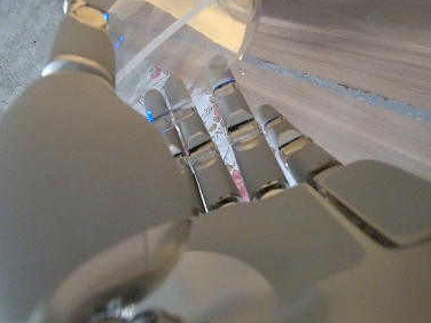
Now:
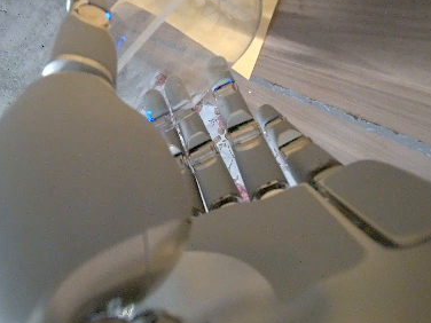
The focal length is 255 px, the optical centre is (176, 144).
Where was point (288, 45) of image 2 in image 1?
[278, 17]
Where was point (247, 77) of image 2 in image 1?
[239, 58]
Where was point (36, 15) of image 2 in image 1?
[26, 10]
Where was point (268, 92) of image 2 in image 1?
[261, 71]
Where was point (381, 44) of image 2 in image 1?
[366, 3]
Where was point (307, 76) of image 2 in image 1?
[298, 48]
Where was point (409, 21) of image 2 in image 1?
out of view
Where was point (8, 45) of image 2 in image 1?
out of view
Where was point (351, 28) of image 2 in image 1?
out of view
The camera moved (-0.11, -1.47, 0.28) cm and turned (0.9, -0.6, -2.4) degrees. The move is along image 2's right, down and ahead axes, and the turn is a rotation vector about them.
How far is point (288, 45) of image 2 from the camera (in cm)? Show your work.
In image 1: (278, 17)
Lens distortion: small, but non-square pixels can throw off triangulation
Depth ~ 19.6 cm
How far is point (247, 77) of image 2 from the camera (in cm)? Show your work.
In image 1: (239, 58)
Lens distortion: small, but non-square pixels can throw off triangulation
Depth ~ 31.3 cm
